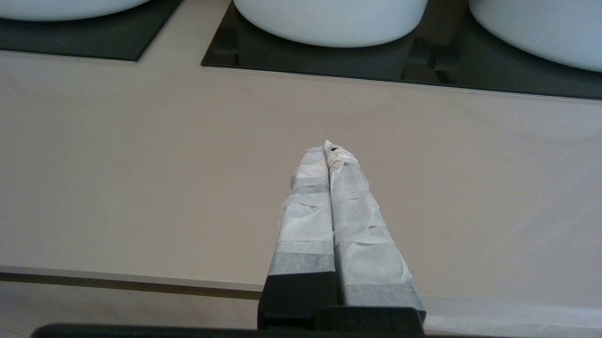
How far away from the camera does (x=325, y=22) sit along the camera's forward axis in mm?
404

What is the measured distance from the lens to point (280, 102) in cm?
35.9

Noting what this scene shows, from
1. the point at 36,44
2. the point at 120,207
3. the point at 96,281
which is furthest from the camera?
the point at 36,44

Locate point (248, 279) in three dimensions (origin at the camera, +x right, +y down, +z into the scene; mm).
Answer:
(-42, 84, 231)

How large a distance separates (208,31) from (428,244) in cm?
41.1

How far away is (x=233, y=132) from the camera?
0.325 m

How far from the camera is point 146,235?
248 millimetres

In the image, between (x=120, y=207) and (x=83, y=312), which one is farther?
(x=120, y=207)

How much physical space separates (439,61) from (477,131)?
0.457 ft

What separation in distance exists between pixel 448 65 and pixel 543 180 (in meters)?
0.203

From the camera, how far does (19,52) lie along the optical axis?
1.291 feet

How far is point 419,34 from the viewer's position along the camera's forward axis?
47.5 centimetres

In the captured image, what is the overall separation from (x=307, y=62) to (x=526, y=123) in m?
0.280

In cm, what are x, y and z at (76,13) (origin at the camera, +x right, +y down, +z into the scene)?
(-31.9, -22.1, 42.4)

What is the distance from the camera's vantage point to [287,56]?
41.7 cm

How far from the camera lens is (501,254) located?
0.832 ft

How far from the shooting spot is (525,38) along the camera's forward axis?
44.4 centimetres

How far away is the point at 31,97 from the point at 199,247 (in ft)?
0.920

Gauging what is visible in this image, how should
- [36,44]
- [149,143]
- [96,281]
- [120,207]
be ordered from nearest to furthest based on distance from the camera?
[96,281] < [120,207] < [149,143] < [36,44]

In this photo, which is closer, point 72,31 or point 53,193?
point 53,193

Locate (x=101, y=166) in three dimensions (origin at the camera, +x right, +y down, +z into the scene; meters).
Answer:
(-0.193, -0.003, 0.288)

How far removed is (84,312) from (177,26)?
1.286ft

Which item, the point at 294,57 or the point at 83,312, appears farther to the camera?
the point at 294,57
